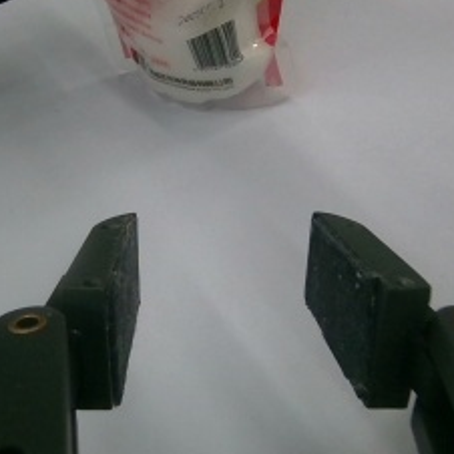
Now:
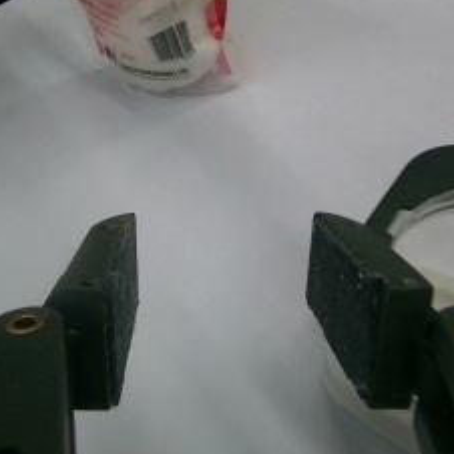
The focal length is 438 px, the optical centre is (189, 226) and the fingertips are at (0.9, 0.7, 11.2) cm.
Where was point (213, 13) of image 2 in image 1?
[266, 12]
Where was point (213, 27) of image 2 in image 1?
[265, 29]
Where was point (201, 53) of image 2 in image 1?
[249, 60]
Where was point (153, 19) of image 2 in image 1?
[195, 18]
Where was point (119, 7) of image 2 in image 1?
[153, 2]
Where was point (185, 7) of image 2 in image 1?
[234, 4]
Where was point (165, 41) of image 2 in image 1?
[208, 45]
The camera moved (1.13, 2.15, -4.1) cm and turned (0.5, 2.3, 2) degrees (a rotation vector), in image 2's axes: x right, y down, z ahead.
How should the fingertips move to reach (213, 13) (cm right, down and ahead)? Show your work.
In image 1: (266, 12)
Lens distortion: small
With the camera's turn undone = (266, 12) rotated by (-0.5, -2.3, -2) degrees = (240, 16)
Disparity in x = 240 − 213 = 27 px
Pixels from centre = 240 − 189 = 51 px
Depth = (focal length × move right − pixels from centre × move ahead) / disparity = (438 × 1.13 − 51 × (-4.1)) / 27 = (494.94 − (-209.1)) / 27 = 704.04 / 27 = 26.1 cm
Right of the camera = (x − centre x) × depth / focal length = (213 − 189) × 26.1 / 438 = 1.4 cm
Down from the camera = (y − centre y) × depth / focal length = (13 − 226) × 26.1 / 438 = -12.7 cm
Offset = (right, down, depth) − fingertips = (1.4, -12.7, 26.1) − (0.9, 0.7, 11.2) = (0.5, -13.4, 14.9) cm
Between the fingers? no
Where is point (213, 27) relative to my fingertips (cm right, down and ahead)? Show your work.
In image 1: (265, 29)
Lens distortion: small
With the camera's turn undone = (265, 29) rotated by (-0.5, -2.3, -2) degrees = (240, 33)
Disparity in x = 240 − 213 = 27 px
Pixels from centre = 240 − 189 = 51 px
Depth = (focal length × move right − pixels from centre × move ahead) / disparity = (438 × 1.13 − 51 × (-4.1)) / 27 = (494.94 − (-209.1)) / 27 = 704.04 / 27 = 26.1 cm
Right of the camera = (x − centre x) × depth / focal length = (213 − 189) × 26.1 / 438 = 1.4 cm
Down from the camera = (y − centre y) × depth / focal length = (27 − 226) × 26.1 / 438 = -11.9 cm
Offset = (right, down, depth) − fingertips = (1.4, -11.9, 26.1) − (0.9, 0.7, 11.2) = (0.5, -12.6, 14.9) cm
Between the fingers? no
